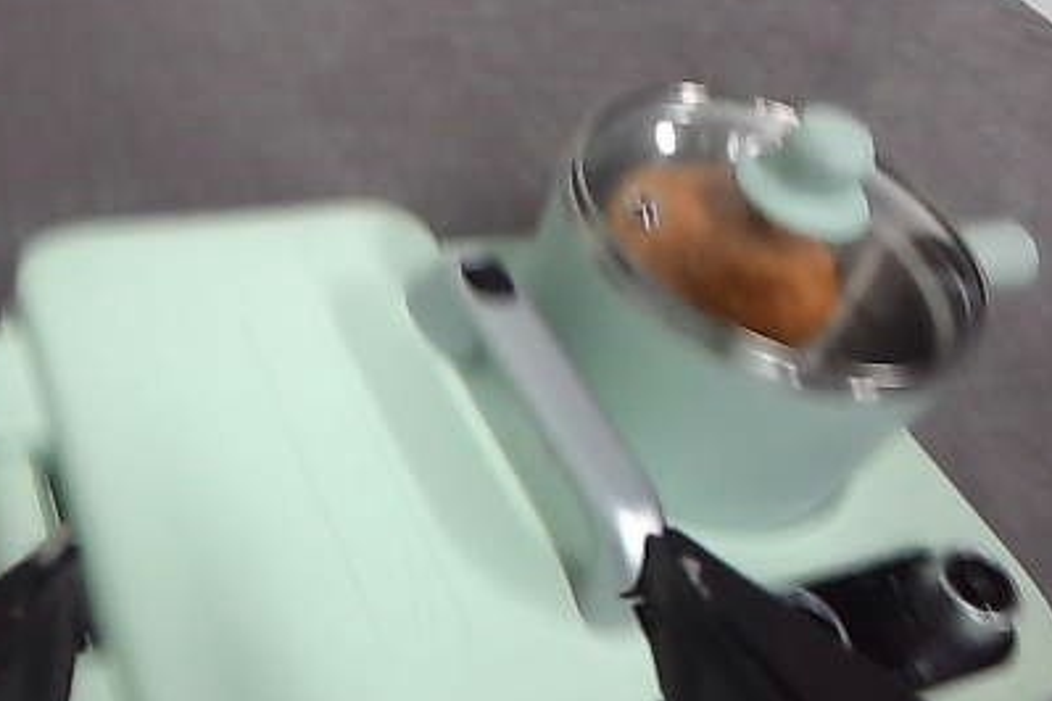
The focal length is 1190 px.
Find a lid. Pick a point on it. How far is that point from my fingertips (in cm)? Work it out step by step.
Where the fingertips would meet: pixel (374, 573), depth ~ 12.3 cm
Lid: pixel (752, 217), depth ~ 42.3 cm
Forward = object depth - fingertip depth = 42.3 - 12.3 = 30.0 cm
Right of the fingertips ~ 13.6 cm
Down from the fingertips ~ -5.4 cm
Distance = sqrt(forward**2 + right**2 + down**2) = sqrt(30.0**2 + 13.6**2 + (-5.4)**2) = 33.4 cm
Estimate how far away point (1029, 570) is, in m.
0.55
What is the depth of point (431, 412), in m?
0.41
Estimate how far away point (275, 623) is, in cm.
33.4
